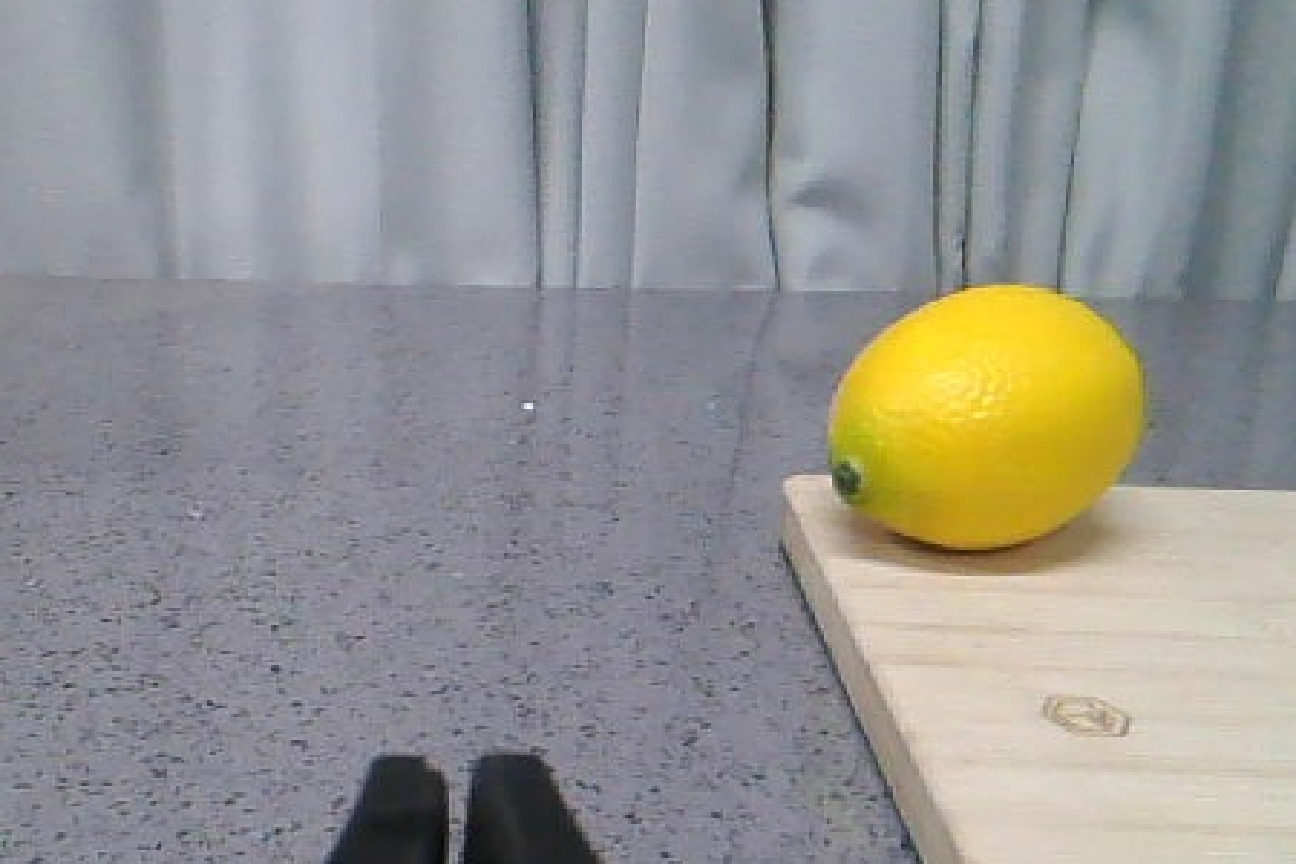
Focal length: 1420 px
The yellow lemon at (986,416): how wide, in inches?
approx. 3.0 in

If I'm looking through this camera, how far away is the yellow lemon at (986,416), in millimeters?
approx. 346 mm

